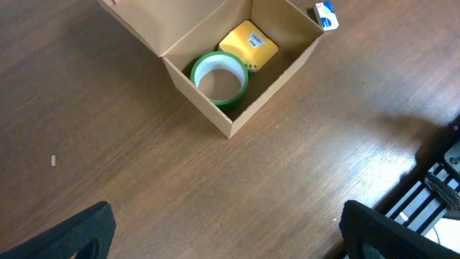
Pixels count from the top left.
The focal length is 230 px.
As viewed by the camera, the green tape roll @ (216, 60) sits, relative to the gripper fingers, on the left.
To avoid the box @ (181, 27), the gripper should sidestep right.
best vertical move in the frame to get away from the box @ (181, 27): down
